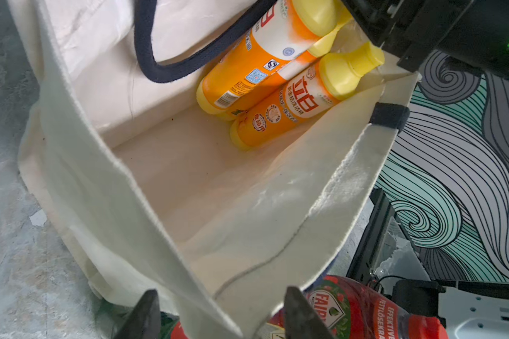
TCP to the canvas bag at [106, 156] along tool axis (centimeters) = 1.5
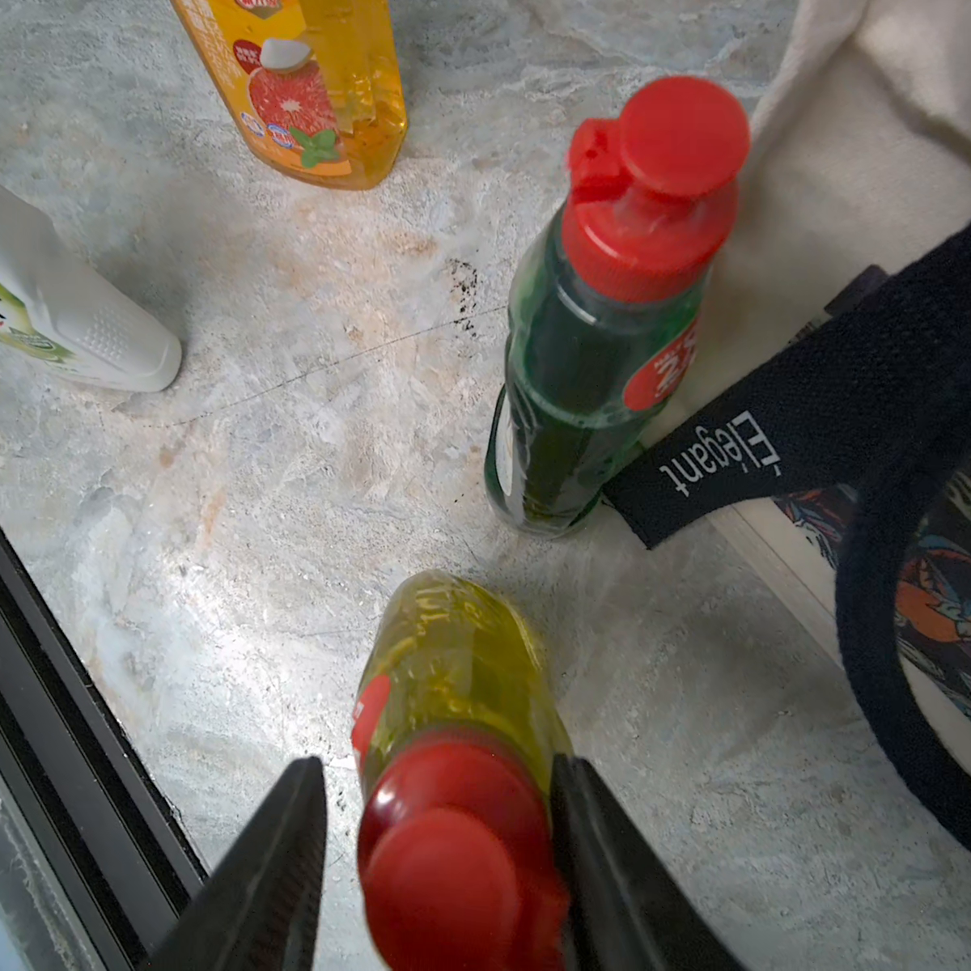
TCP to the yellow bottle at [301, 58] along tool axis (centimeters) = 23.4
